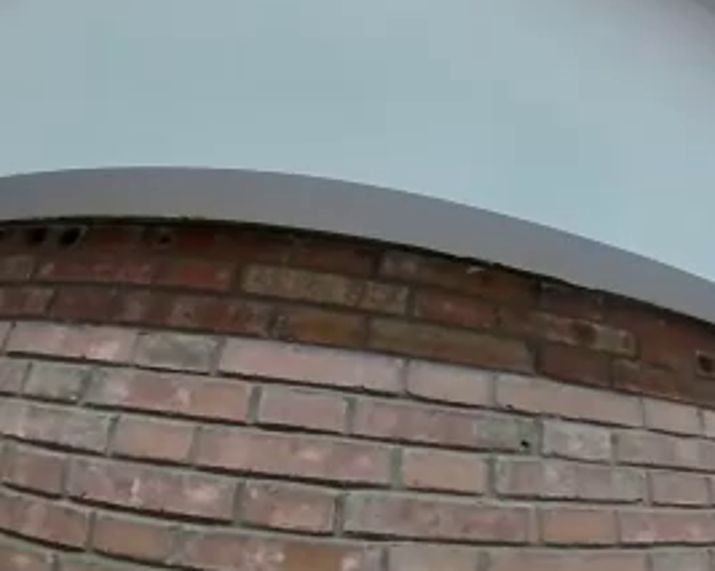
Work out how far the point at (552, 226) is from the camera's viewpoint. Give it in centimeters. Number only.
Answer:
47.4
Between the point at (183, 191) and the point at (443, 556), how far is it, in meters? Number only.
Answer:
0.555
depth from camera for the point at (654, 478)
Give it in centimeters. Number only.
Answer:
41.0
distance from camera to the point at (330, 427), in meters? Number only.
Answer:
0.485
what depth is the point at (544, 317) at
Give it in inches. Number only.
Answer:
22.1
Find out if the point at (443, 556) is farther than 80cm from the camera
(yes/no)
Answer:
No
